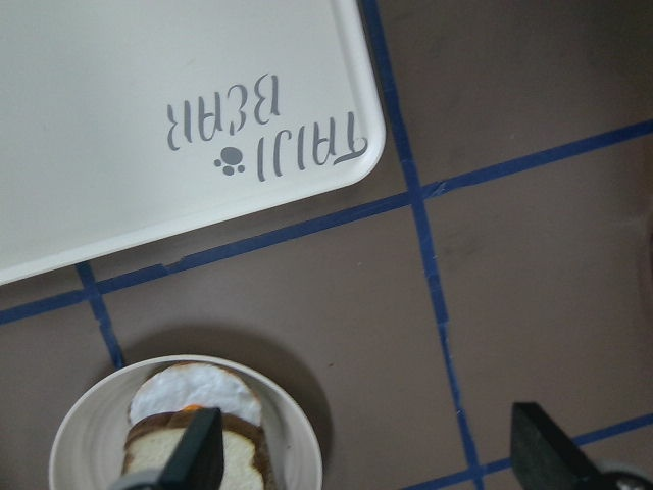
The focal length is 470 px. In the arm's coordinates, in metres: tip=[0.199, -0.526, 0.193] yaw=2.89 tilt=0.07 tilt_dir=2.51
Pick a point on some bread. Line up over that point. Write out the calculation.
Bread: pixel (153, 439)
Where the gripper would land: (328, 286)
Offset right in the picture: about -0.123 m
Offset up in the picture: about -0.092 m
Picture right, in the arm's axes = (cos(yaw), sin(yaw)) = (cos(2.89), sin(2.89)) = (-0.969, 0.249)
Picture up, in the arm's axes = (-sin(yaw), cos(yaw)) = (-0.249, -0.969)
Move = offset right * picture right + offset up * picture up = -0.123 * (-0.969, 0.249) + (-0.092) * (-0.249, -0.969) = (0.142, 0.059) m
Goal = tip + move = (0.199, -0.526) + (0.142, 0.059) = (0.341, -0.467) m
Distance to move = sqrt(0.142^2 + 0.059^2) = 0.154 m
Lined up before moving (within 0.02 m)? 0.154 >= 0.02, so no
